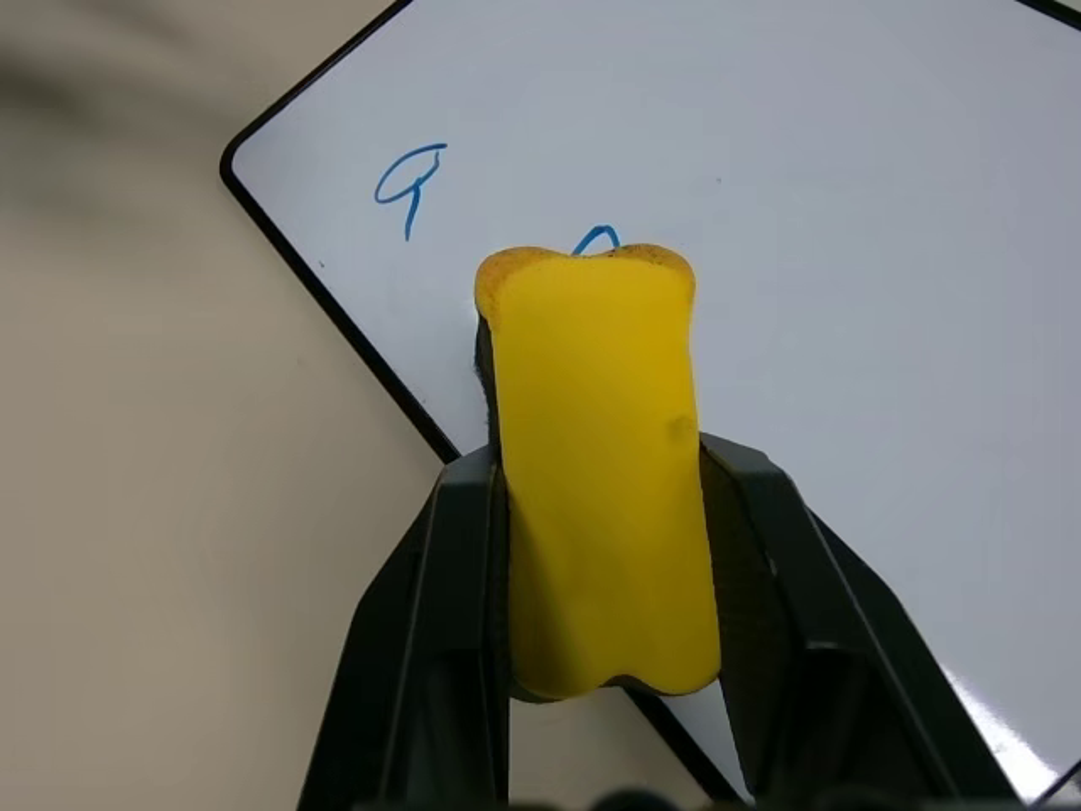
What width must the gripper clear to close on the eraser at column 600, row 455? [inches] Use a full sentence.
The eraser at column 600, row 455 is roughly 1.0 in across.

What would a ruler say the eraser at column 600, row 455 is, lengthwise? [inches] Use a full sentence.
Based on the photo, the length of the eraser at column 600, row 455 is estimated at 2.4 in.

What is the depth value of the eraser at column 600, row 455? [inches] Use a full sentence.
Seen from the camera, the eraser at column 600, row 455 lies at a depth of 3.5 in.

